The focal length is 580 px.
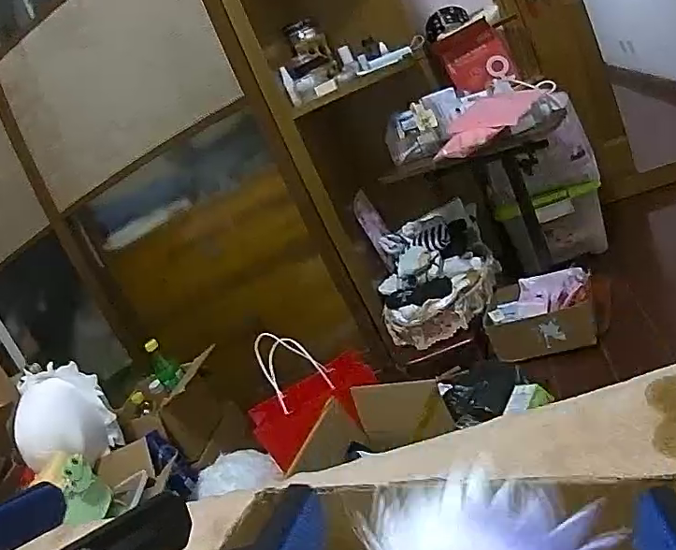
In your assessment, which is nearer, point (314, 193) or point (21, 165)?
point (314, 193)

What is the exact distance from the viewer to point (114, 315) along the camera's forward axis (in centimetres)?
155.9

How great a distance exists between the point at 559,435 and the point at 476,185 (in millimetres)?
1201

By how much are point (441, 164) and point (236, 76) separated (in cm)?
50.5

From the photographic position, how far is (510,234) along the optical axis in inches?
58.12

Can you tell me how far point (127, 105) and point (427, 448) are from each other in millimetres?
1185

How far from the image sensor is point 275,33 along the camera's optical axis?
1.333 metres

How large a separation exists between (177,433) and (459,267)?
721 mm

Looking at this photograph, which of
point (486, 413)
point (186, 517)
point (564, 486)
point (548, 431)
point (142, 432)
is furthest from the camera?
point (142, 432)

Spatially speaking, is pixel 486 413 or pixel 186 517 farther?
pixel 486 413

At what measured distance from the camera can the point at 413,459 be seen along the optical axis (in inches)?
17.33

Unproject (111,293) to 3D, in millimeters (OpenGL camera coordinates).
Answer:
(-651, -35, -1561)

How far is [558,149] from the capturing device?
4.399 ft

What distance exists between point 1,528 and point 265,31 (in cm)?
128.4

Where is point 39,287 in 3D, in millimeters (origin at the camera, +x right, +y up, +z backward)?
(-979, -10, -1699)

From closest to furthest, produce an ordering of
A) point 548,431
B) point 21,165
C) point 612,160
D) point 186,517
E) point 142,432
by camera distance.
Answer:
point 186,517 → point 548,431 → point 142,432 → point 21,165 → point 612,160

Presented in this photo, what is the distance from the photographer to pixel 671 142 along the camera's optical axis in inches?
66.10

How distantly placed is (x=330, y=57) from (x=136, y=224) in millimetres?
671

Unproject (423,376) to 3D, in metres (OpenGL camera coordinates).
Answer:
(0.188, -0.225, -1.264)

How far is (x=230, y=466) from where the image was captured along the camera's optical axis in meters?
1.027

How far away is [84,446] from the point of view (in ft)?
3.397

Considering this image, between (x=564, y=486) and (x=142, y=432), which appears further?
(x=142, y=432)

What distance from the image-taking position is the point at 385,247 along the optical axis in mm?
1419
